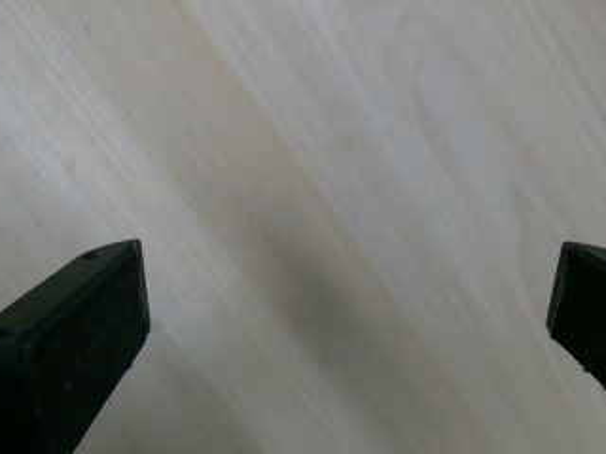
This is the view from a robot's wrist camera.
1. please estimate depth for the spot at (569, 89)
Its depth is about 17.1 centimeters.
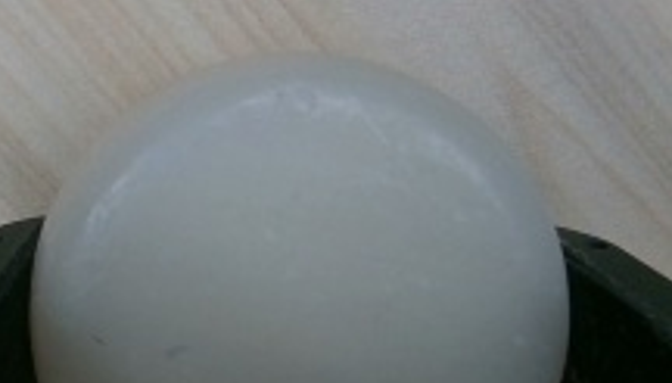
2. please estimate depth for the spot at (244, 238)
Its depth is about 7.3 centimeters.
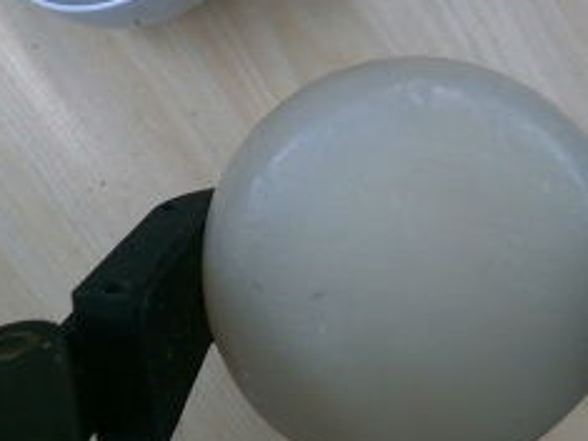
3. please estimate depth for the spot at (141, 404)
Its depth is about 7.3 centimeters.
